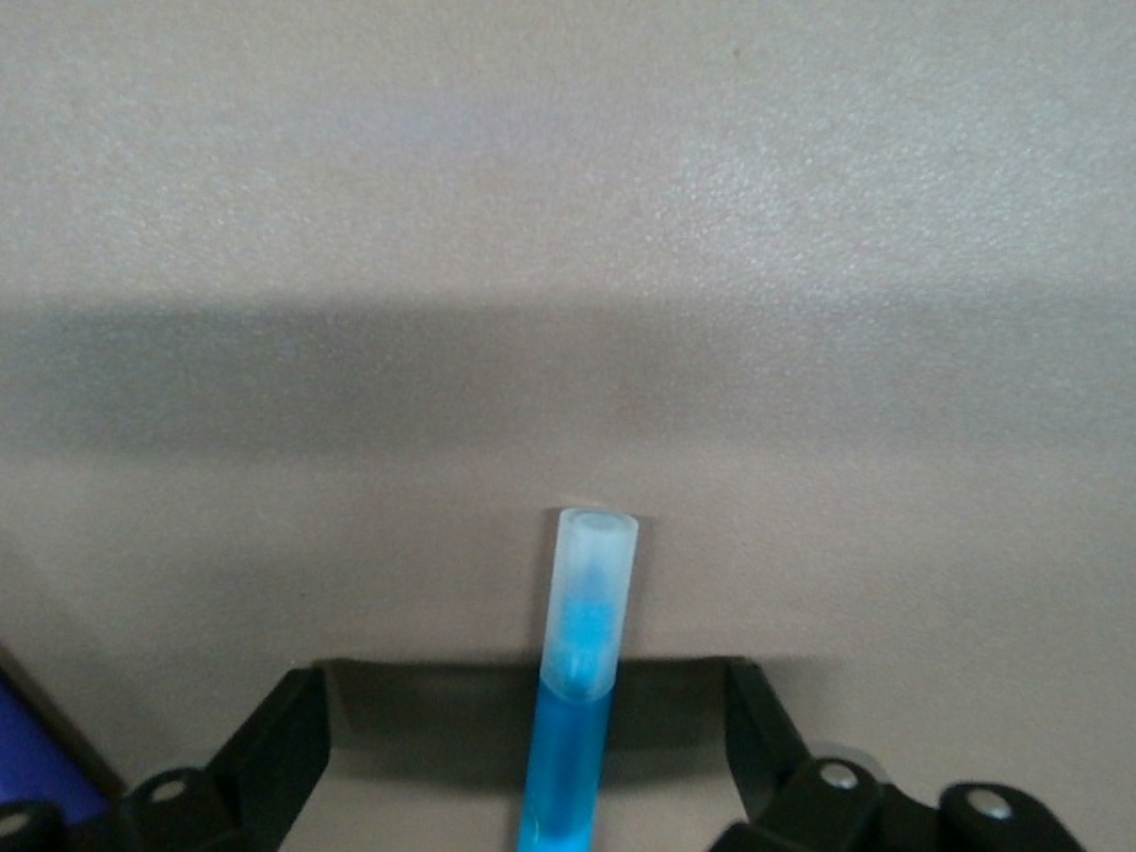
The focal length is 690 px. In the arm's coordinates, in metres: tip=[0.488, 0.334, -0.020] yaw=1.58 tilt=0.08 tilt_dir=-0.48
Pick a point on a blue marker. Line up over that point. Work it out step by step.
Blue marker: at (579, 686)
Spot straight below the gripper: (526, 678)
Offset right in the image: about 0.013 m
Offset up in the image: about 0.013 m
Image right, in the arm's axes = (cos(yaw), sin(yaw)) = (cos(1.58), sin(1.58)) = (-0.009, 1.000)
Image up, in the arm's axes = (-sin(yaw), cos(yaw)) = (-1.000, -0.009)
Move = offset right * image right + offset up * image up = 0.013 * (-0.009, 1.000) + 0.013 * (-1.000, -0.009) = (-0.013, 0.013) m
Target = tip + move = (0.488, 0.334) + (-0.013, 0.013) = (0.475, 0.347) m
Length of the move = sqrt((-0.013)^2 + 0.013^2) = 0.018 m
Already lined up (within 0.02 m)? 0.018 < 0.02, so yes
